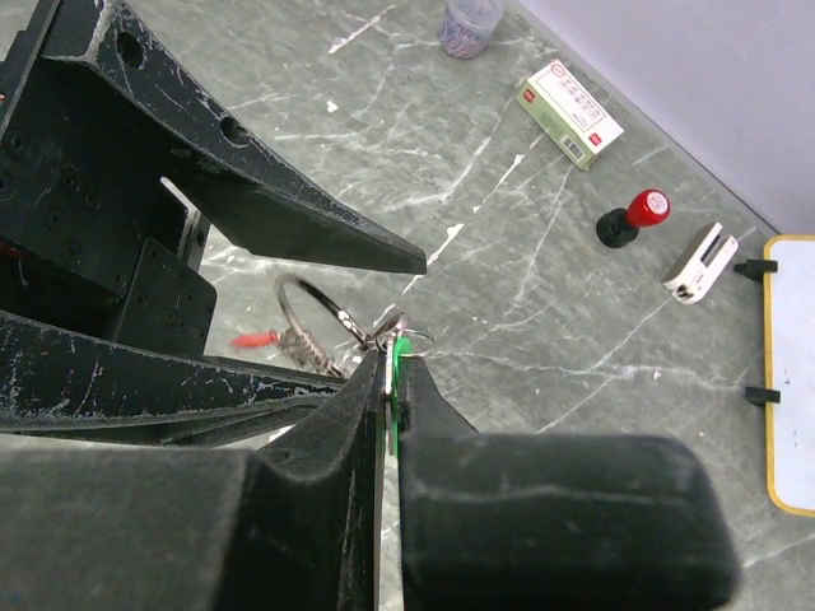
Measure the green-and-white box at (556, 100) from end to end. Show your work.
Actual size ≈ 10.9 cm
Edge pixels: (533, 75), (601, 149)
Size in pixels = √((601 - 533)² + (149 - 75)²) = 100 px
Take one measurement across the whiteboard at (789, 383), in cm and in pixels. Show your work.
Actual size ≈ 29.5 cm
Edge pixels: (789, 236), (789, 511)
Size in pixels = 511 - 236 = 275 px
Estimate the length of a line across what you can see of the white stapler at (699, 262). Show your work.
Actual size ≈ 4.4 cm
Edge pixels: (684, 251), (717, 275)
Size in pixels = √((717 - 684)² + (275 - 251)²) = 41 px
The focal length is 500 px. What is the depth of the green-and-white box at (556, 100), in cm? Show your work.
Distance from the camera = focal length · actual size / size in pixels = 500 · 10.9 / 100 = 54.5 cm
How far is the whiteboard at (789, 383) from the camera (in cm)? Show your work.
Distance from the camera = focal length · actual size / size in pixels = 500 · 29.5 / 275 = 53.6 cm
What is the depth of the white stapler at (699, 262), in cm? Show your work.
Distance from the camera = focal length · actual size / size in pixels = 500 · 4.4 / 41 = 53.7 cm
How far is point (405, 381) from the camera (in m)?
0.122
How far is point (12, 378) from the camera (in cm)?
9.6
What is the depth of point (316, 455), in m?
0.078
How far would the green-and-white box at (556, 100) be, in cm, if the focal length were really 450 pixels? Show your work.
Distance from the camera = focal length · actual size / size in pixels = 450 · 10.9 / 100 = 49.0 cm
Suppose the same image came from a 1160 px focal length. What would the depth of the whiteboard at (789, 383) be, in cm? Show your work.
Distance from the camera = focal length · actual size / size in pixels = 1160 · 29.5 / 275 = 124.4 cm
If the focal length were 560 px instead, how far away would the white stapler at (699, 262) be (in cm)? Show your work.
Distance from the camera = focal length · actual size / size in pixels = 560 · 4.4 / 41 = 60.1 cm
